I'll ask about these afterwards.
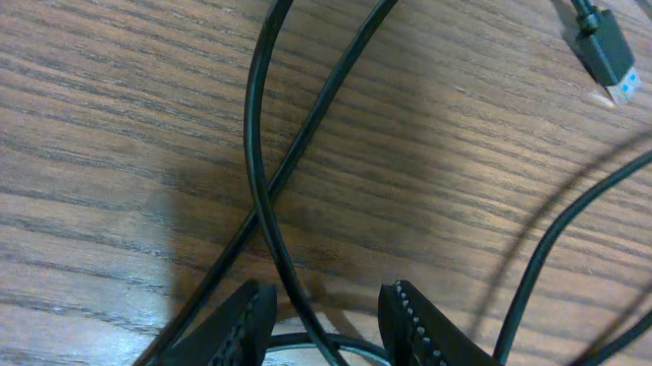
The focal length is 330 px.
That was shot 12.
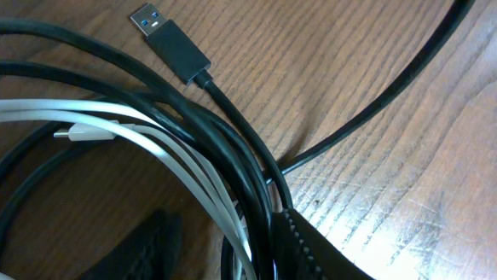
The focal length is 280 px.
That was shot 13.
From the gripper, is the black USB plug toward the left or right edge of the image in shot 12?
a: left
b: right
b
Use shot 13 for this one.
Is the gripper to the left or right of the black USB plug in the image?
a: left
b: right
b
